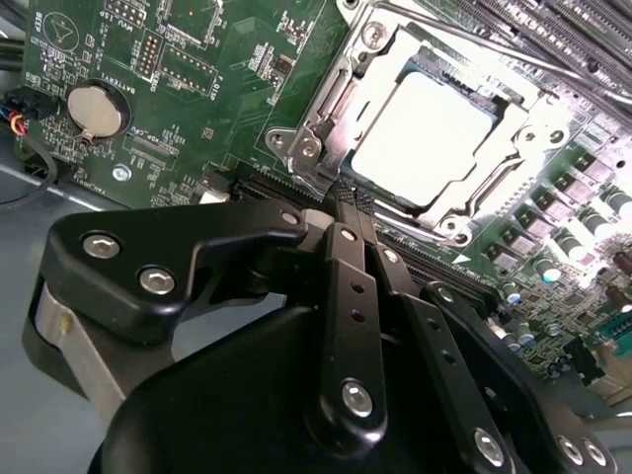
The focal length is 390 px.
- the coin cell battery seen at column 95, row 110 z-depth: 0.147 meters
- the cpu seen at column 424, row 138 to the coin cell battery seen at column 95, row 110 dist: 0.124 meters
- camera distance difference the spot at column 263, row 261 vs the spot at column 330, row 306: 0.023 meters
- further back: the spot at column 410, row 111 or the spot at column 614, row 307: the spot at column 614, row 307
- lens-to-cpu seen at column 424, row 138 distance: 0.146 meters
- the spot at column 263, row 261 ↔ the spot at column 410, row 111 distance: 0.078 meters
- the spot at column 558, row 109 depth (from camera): 0.145 meters
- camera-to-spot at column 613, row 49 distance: 0.132 meters
